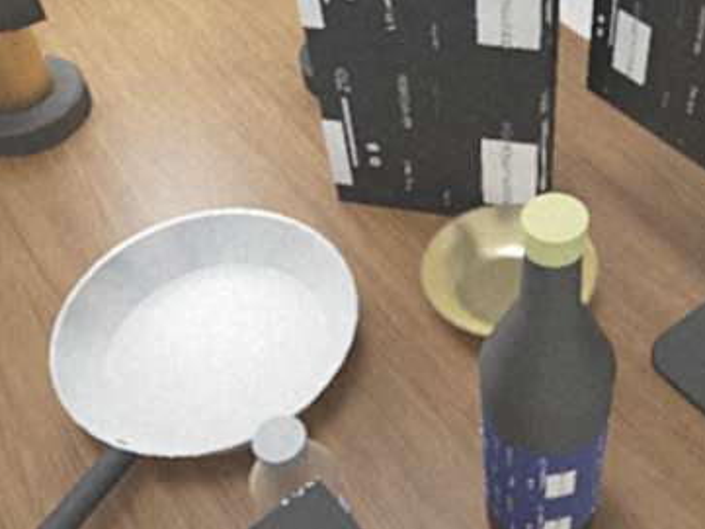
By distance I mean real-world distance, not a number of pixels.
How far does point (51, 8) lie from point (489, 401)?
86.6cm

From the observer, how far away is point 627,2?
64.0 cm

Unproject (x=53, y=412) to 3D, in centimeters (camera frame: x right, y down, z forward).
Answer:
(-23.5, 11.8, 75.7)

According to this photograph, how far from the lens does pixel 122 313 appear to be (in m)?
0.805

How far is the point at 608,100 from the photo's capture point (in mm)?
715

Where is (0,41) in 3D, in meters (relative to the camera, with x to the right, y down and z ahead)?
(-0.328, -0.209, 0.906)

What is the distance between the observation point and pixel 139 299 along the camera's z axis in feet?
2.676

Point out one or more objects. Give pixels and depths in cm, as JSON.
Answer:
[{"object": "box", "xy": [430, 26], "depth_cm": 68.8}, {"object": "pan", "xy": [178, 366], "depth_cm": 76.5}]

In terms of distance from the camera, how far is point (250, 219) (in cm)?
81.4

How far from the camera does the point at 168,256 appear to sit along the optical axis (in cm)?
82.3

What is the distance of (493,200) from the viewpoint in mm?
805

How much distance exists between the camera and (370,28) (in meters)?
0.708
